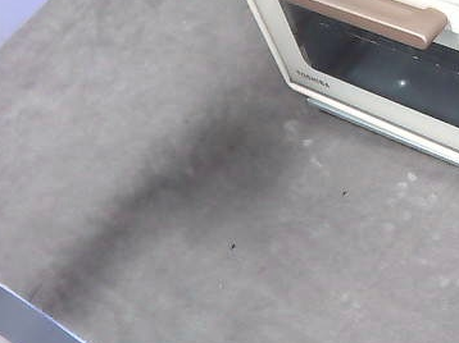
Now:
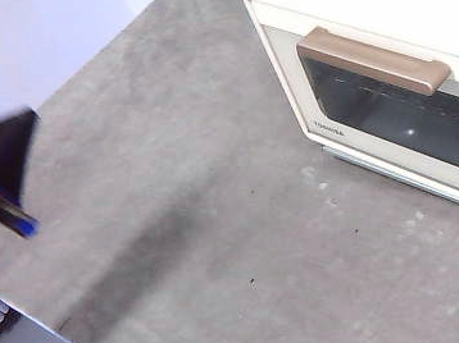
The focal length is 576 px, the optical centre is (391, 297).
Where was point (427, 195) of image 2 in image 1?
[420, 154]
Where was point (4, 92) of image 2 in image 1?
out of view
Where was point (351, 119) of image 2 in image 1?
[337, 68]
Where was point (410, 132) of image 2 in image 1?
[402, 84]
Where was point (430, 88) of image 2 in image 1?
[424, 41]
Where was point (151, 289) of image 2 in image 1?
[126, 255]
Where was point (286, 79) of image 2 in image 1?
[265, 24]
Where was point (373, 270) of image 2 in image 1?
[362, 237]
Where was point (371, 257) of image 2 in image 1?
[359, 223]
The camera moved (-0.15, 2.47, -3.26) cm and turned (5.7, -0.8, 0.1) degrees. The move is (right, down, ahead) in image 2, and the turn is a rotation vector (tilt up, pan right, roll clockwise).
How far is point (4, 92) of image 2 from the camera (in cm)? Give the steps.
Match in image 1: out of view, so can't triangulate
Estimated depth ≈ 129.0 cm
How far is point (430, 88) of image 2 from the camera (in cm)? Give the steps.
Match in image 1: (424, 41)
Lens distortion: small
With the camera's turn undone = (424, 41) rotated by (-5.7, 0.8, -0.1) degrees = (430, 107)
Disparity in y = 107 - 88 = 19 px
Pixels from centre = 107 - 297 = -190 px
Depth = (focal length × move down - pixels from centre × move ahead) / disparity = (576 × 2.47 - (-190) × (-3.26)) / 19 = (1422.72 - 619.4) / 19 = 803.32 / 19 = 42.3 cm
